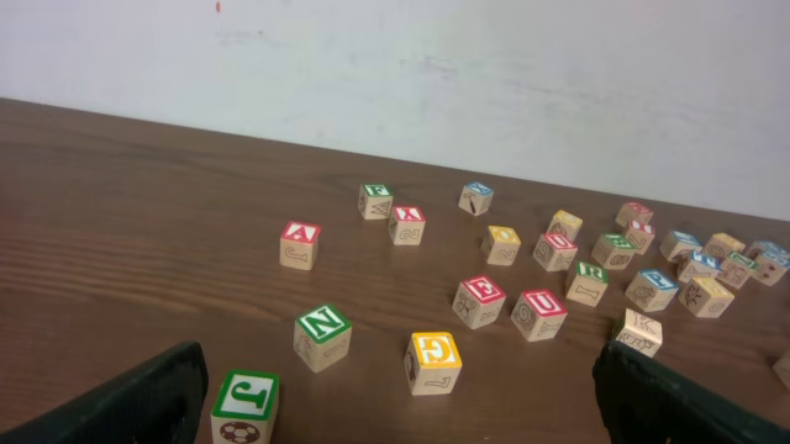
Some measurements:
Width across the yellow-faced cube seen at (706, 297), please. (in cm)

I'd put it at 4.4 cm.

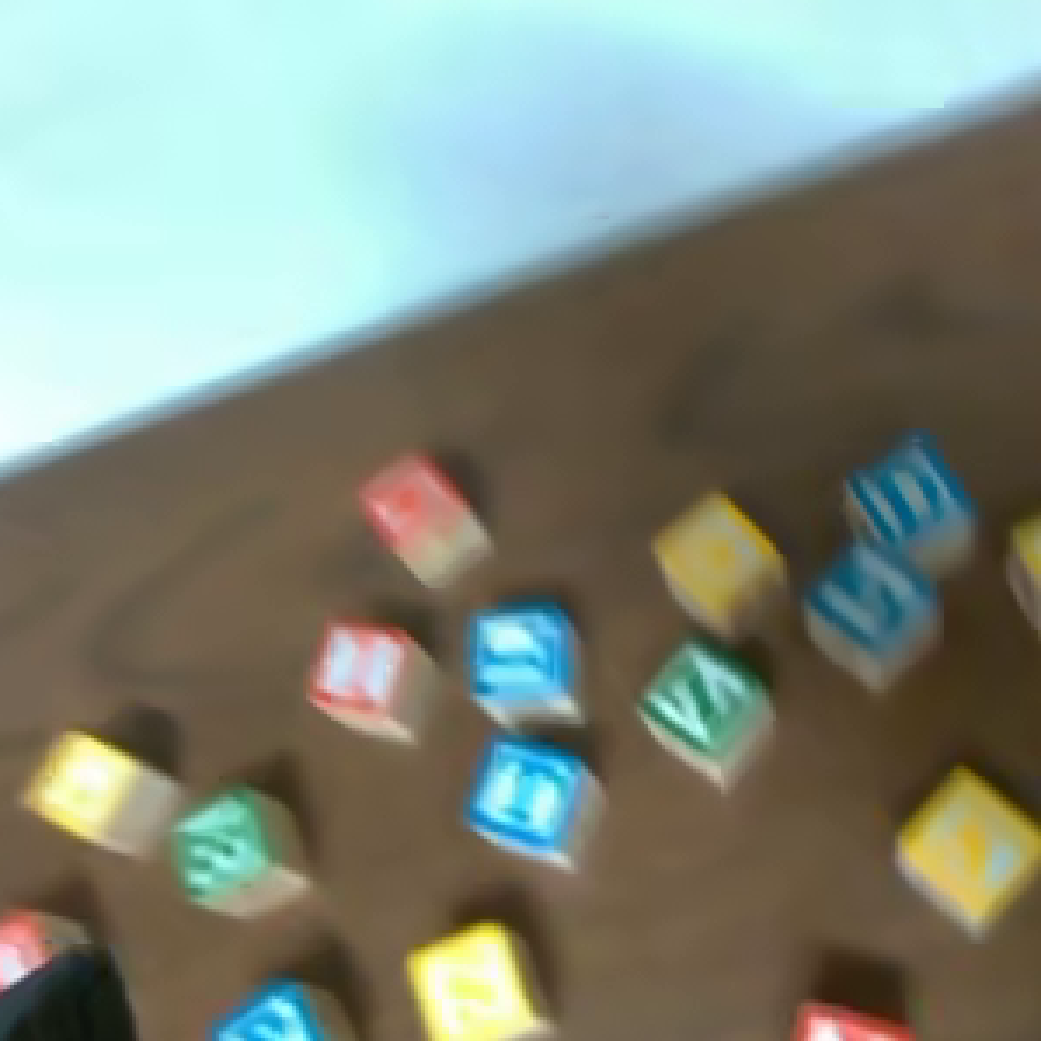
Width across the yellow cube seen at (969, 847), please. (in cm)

I'd put it at 3.3 cm.

